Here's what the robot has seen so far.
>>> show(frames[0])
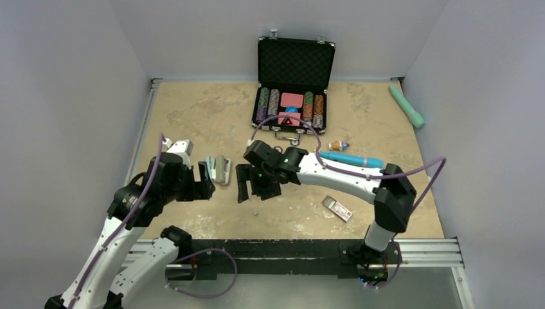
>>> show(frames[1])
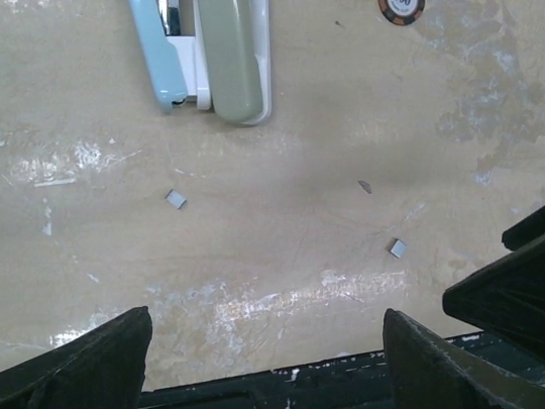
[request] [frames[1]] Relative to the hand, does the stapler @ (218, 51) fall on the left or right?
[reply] Left
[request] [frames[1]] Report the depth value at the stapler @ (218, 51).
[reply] 27.1 centimeters
